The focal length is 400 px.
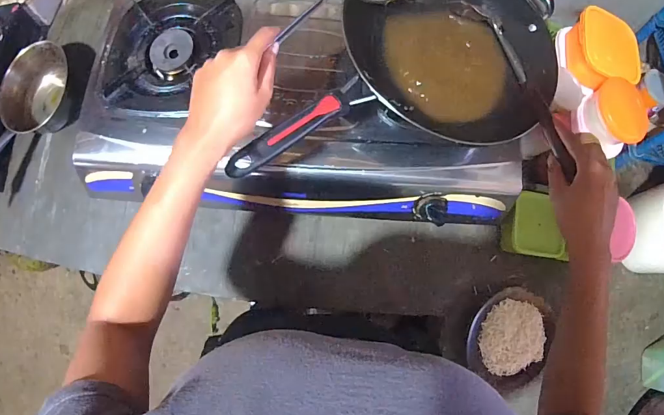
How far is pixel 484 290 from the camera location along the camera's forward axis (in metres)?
0.669

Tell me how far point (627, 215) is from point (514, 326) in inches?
11.03

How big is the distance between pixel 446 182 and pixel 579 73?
360 mm

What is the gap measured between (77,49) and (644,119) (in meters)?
1.144

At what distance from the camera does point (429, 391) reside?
0.232 meters

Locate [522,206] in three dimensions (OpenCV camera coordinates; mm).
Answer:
(315, 1, 614)

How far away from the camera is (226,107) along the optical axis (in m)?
0.344

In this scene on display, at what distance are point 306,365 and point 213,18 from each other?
21.44 inches

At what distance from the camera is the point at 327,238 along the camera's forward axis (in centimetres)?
66.2

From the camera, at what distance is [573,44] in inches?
24.47

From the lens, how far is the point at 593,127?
605 millimetres

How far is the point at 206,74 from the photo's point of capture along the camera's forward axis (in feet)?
1.149

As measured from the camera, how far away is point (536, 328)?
2.075 ft

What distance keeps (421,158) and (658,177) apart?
2.282 feet

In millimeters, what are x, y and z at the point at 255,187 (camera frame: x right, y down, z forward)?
(-111, -28, 572)

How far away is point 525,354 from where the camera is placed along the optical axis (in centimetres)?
62.6

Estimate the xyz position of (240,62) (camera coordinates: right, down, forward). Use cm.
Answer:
(-8.5, -13.1, 34.2)
